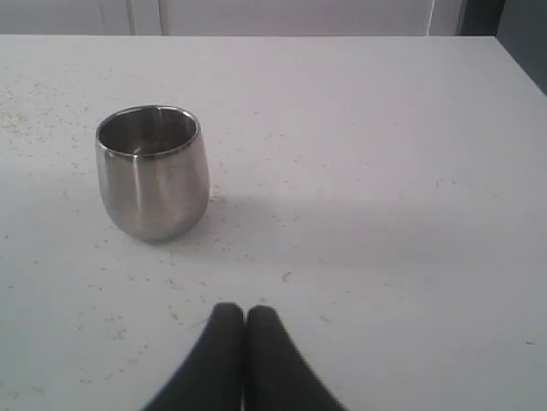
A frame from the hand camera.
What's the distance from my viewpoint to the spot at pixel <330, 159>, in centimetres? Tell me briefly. In camera coordinates, the spot at pixel <330, 159> has a depth of 47.6 centimetres.
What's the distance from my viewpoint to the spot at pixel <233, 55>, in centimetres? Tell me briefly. In camera coordinates, the spot at pixel <233, 55> has a depth of 65.9 centimetres.
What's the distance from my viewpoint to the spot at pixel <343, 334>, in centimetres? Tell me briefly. In camera coordinates, the spot at pixel <343, 334> has a depth of 32.6 centimetres.
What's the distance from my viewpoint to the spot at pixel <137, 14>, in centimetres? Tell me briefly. In camera coordinates, the spot at pixel <137, 14> has a depth of 86.0 centimetres.
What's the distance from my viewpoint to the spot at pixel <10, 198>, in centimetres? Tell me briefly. In camera coordinates, the spot at pixel <10, 198> has a depth of 43.0 centimetres.
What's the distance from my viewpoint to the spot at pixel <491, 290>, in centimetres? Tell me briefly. In camera coordinates, the spot at pixel <491, 290> has a depth of 35.4 centimetres.
